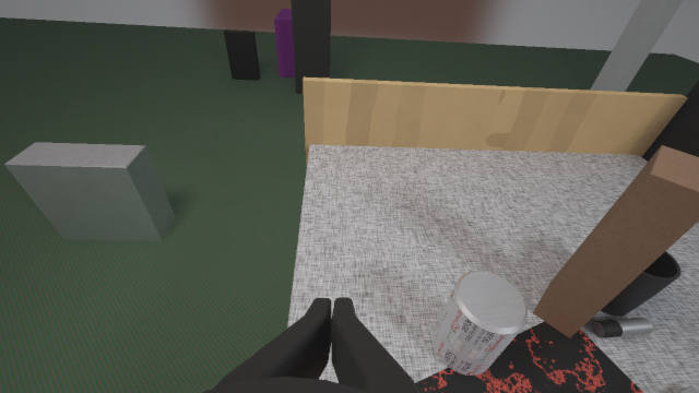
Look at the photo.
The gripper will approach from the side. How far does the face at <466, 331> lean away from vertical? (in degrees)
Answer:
0 degrees
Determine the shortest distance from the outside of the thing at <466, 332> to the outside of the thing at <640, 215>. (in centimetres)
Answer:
8.7 cm
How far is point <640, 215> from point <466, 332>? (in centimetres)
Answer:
20.1 cm
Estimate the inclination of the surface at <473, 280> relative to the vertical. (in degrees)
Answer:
89 degrees
